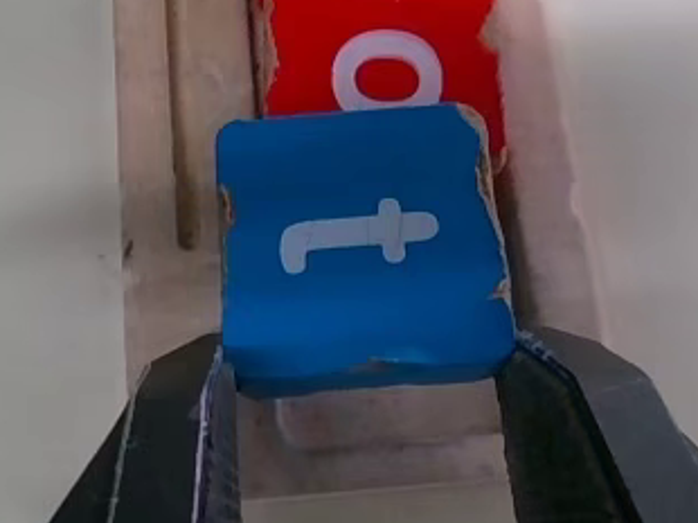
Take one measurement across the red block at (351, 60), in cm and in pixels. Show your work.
Actual span ≈ 3.1 cm
Opposite edges: (262, 60), (496, 60)
Apparent span = 496 - 262 = 234 px
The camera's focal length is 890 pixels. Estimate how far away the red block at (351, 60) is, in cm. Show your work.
Depth = focal length * actual span / apparent span = 890 * 3.1 / 234 = 11.8 cm
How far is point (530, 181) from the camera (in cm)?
12.3
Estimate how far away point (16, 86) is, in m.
0.129
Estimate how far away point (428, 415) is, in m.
0.106
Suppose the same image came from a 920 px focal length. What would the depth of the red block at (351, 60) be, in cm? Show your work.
Depth = focal length * actual span / apparent span = 920 * 3.1 / 234 = 12.2 cm
